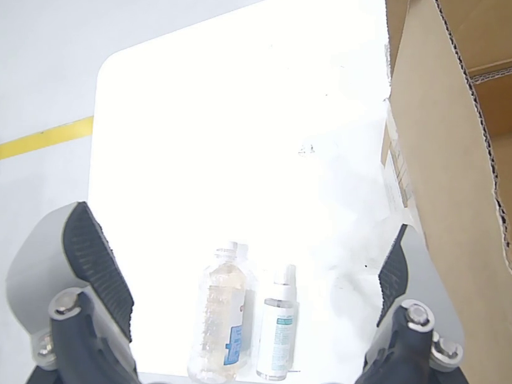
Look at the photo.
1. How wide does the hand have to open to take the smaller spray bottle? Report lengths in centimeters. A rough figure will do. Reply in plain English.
Around 4 centimeters across.
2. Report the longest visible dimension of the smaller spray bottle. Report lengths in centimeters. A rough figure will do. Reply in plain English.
I'd guess 14 centimeters.
